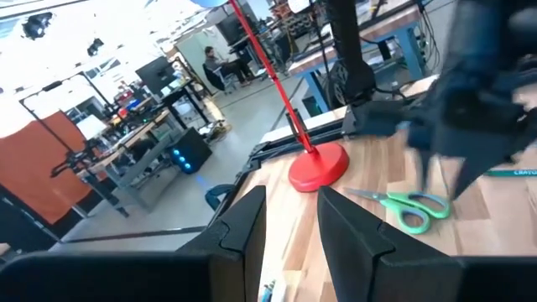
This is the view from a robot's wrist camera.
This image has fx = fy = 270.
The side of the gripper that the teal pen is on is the right.
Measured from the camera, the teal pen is 39.6 cm away.
